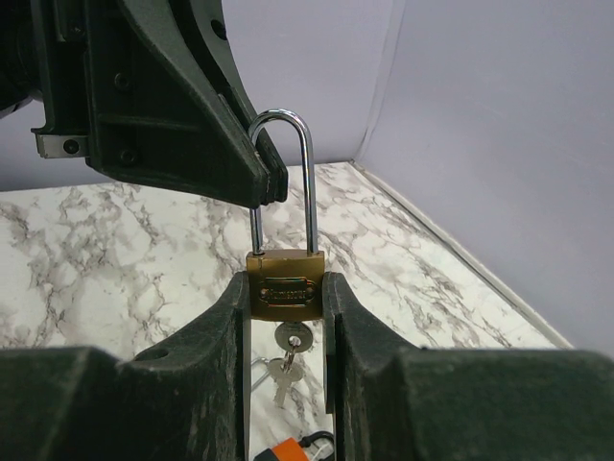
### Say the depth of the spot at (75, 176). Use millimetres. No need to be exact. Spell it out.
six hundred fifty millimetres

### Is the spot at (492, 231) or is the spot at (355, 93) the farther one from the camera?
the spot at (355, 93)

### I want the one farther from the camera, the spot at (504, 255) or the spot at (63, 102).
the spot at (504, 255)

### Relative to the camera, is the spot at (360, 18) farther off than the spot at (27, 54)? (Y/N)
Y

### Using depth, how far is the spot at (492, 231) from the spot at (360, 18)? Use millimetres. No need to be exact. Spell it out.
four hundred seventy-six millimetres

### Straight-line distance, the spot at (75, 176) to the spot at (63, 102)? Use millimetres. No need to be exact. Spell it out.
five hundred eighty-five millimetres

